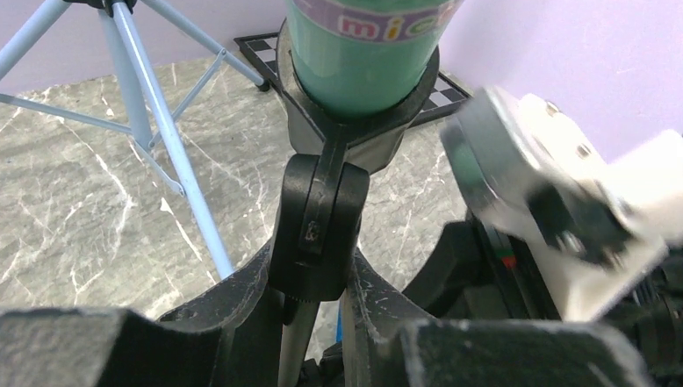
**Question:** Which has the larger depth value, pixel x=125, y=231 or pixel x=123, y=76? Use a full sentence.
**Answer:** Given pixel x=125, y=231 and pixel x=123, y=76, the farther one from the lens is pixel x=125, y=231.

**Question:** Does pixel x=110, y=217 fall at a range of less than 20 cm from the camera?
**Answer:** nope

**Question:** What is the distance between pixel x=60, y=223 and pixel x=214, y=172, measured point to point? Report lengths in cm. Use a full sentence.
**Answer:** The Euclidean distance from pixel x=60, y=223 to pixel x=214, y=172 measures 17.3 cm.

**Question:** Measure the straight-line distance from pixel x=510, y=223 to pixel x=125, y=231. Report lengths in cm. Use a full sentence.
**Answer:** The distance from pixel x=510, y=223 to pixel x=125, y=231 is 40.4 cm.

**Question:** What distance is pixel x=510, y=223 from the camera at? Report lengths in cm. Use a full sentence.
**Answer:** The z-distance from the camera to pixel x=510, y=223 is 10.7 cm.

